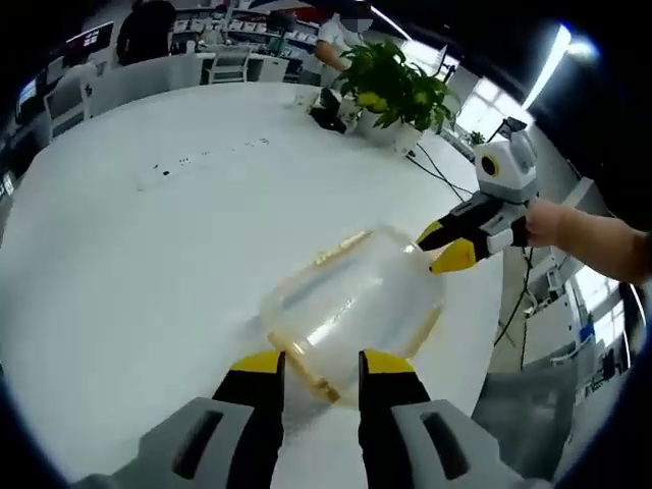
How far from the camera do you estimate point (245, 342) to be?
18.0 cm

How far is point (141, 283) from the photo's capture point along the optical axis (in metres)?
0.17

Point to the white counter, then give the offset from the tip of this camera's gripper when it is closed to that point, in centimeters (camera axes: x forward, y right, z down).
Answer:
(153,255), offset (6.4, -18.8, -4.7)

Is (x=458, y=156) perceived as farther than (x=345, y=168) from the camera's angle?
Yes

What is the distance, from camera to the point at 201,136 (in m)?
0.34

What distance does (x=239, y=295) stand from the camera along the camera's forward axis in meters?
0.20

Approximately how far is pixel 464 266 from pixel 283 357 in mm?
177

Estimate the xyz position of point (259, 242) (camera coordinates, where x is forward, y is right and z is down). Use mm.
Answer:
(248, -75, -11)

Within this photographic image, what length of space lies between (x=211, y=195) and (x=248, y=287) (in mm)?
149

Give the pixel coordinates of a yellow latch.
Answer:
[306,369]

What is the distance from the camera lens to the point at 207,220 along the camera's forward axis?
24.0 centimetres

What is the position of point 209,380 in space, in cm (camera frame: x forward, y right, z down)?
(14.6, -10.0, 11.3)

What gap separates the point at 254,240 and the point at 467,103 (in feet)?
18.94

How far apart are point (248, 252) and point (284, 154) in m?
0.24

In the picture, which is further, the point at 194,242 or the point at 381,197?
the point at 381,197

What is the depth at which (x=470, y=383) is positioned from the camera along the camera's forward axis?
220 millimetres

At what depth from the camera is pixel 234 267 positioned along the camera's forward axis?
0.22 metres

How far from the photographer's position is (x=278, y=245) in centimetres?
25.5

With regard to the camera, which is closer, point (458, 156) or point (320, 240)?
point (320, 240)
